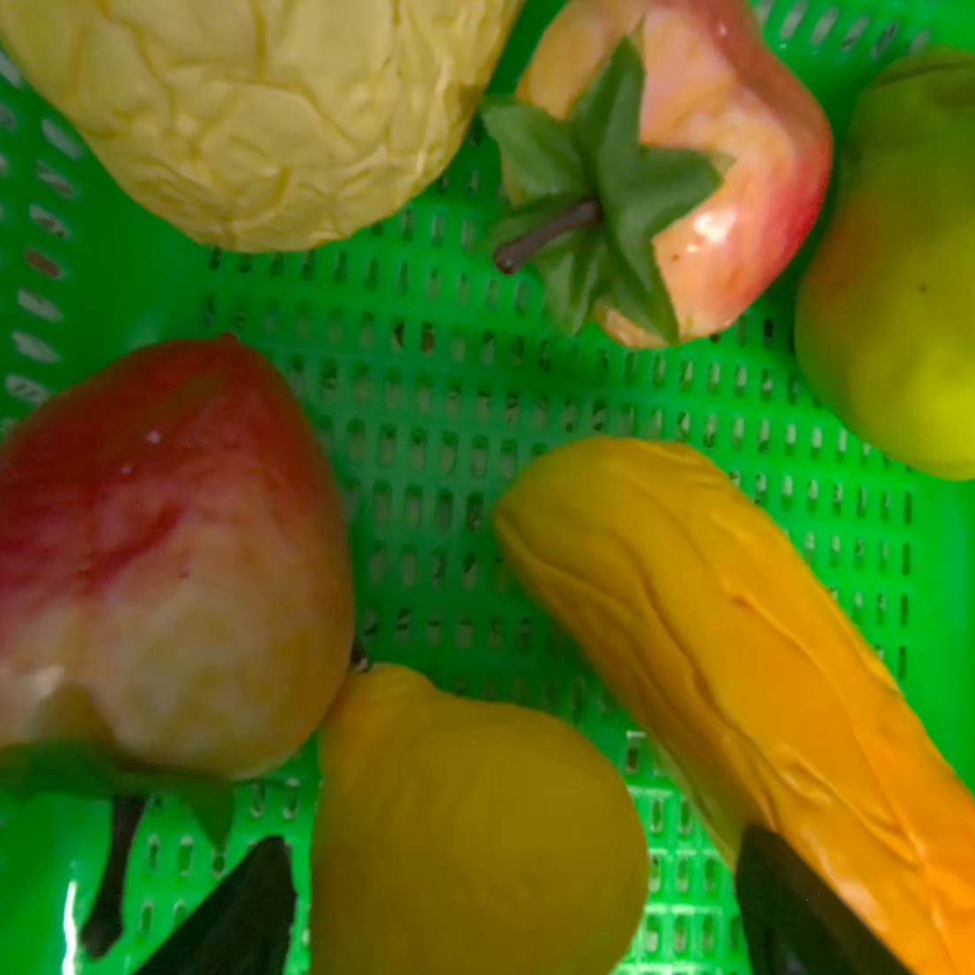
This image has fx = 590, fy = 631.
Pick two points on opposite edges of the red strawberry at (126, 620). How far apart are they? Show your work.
Physical span ≈ 6.3 cm
Edges: (115, 770), (148, 347)
Span in the image = √((148 − 115)² + (770 − 347)²) = 424 px
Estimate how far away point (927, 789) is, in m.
0.099
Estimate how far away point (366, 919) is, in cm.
8.3
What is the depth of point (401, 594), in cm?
12.7
